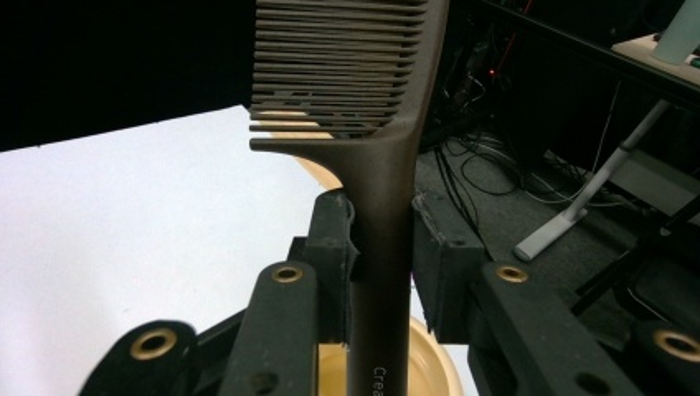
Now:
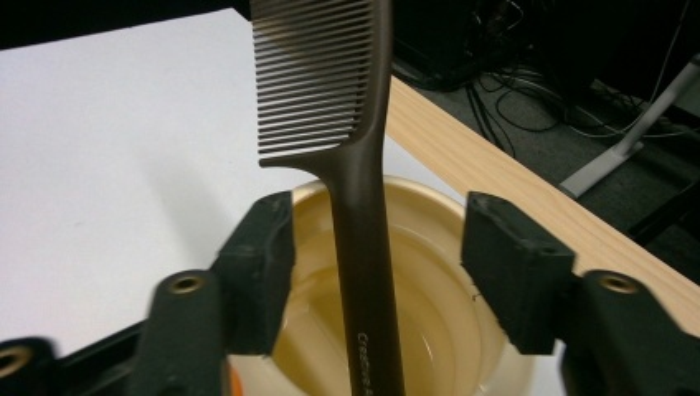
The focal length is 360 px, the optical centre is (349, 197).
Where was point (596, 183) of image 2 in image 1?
[548, 246]
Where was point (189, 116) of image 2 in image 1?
[210, 211]
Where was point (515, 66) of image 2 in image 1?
[479, 133]
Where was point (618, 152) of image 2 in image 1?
[566, 217]
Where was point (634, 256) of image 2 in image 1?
hidden
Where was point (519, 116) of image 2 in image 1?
[481, 179]
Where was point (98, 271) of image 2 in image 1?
hidden
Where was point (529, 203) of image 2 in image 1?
hidden
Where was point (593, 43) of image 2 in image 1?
[543, 123]
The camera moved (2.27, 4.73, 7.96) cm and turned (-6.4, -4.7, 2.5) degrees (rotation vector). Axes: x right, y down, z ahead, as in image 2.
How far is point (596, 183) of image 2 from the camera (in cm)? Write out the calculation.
Same point in image 1: (548, 246)
Lens distortion: small
Without the rotation = (548, 246) rotated by (6.4, 4.7, -2.5) degrees = (588, 197)
Shift in y = 197 - 183 = 14 px
Pixels from centre = 197 - 197 = 0 px
Depth = (focal length * move down - pixels from centre * move ahead) / shift = (360 * 4.73 - 0 * 7.96) / 14 = (1702.8 - 0) / 14 = 1702.8 / 14 = 121.6 cm
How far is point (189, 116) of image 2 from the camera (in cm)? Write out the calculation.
Same point in image 1: (210, 211)
Lens distortion: small
Without the rotation = (210, 211) rotated by (6.4, 4.7, -2.5) degrees = (243, 176)
Shift in y = 176 - 116 = 60 px
Pixels from centre = 176 - 197 = -21 px
Depth = (focal length * move down - pixels from centre * move ahead) / shift = (360 * 4.73 - (-21) * 7.96) / 60 = (1702.8 - (-167.16)) / 60 = 1869.96 / 60 = 31.2 cm
